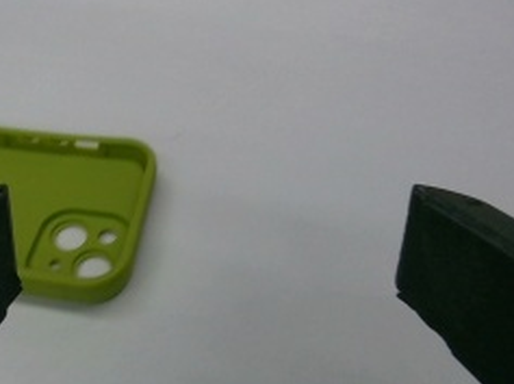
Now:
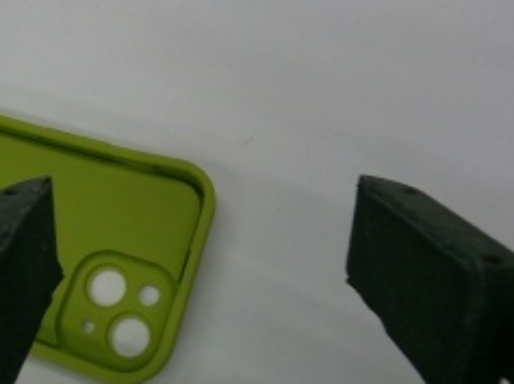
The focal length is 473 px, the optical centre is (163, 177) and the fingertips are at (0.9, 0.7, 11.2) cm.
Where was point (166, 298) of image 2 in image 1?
[121, 237]
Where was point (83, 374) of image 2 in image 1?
[51, 297]
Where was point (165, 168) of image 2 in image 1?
[116, 148]
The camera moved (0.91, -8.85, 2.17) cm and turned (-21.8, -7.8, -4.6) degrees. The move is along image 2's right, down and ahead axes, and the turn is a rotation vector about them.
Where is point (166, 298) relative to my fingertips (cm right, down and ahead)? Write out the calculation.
Match in image 1: (121, 237)
Lens distortion: small
With the camera's turn undone = (121, 237) rotated by (21.8, 7.8, 4.6) degrees = (189, 53)
Disparity in y = 53 − 298 = -245 px
Pixels from centre = 53 − 177 = -124 px
Depth = (focal length × move down − pixels from centre × move ahead) / disparity = (473 × (-8.85) − (-124) × 2.17) / (-245) = (-4186.05 − (-269.08)) / (-245) = -3916.97 / (-245) = 16.0 cm
Right of the camera = (x − centre x) × depth / focal length = (166 − 163) × 16.0 / 473 = 0.1 cm
Down from the camera = (y − centre y) × depth / focal length = (298 − 177) × 16.0 / 473 = 4.1 cm
From the fingertips = (right, down, depth) − fingertips = (0.1, 4.1, 16.0) − (0.9, 0.7, 11.2) = (-0.8, 3.4, 4.8) cm
If I closed now, would that point be between the fingertips? no
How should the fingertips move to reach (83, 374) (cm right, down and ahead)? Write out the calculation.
Match in image 1: (51, 297)
Lens distortion: small
With the camera's turn undone = (51, 297) rotated by (21.8, 7.8, 4.6) degrees = (118, 107)
Disparity in y = 107 − 374 = -267 px
Pixels from centre = 107 − 177 = -70 px
Depth = (focal length × move down − pixels from centre × move ahead) / disparity = (473 × (-8.85) − (-70) × 2.17) / (-267) = (-4186.05 − (-151.9)) / (-267) = -4034.15 / (-267) = 15.1 cm
Right of the camera = (x − centre x) × depth / focal length = (83 − 163) × 15.1 / 473 = -2.6 cm
Down from the camera = (y − centre y) × depth / focal length = (374 − 177) × 15.1 / 473 = 6.3 cm
From the fingertips = (right, down, depth) − fingertips = (-2.6, 6.3, 15.1) − (0.9, 0.7, 11.2) = (-3.5, 5.6, 3.9) cm
If I closed now, would that point be between the fingertips? no
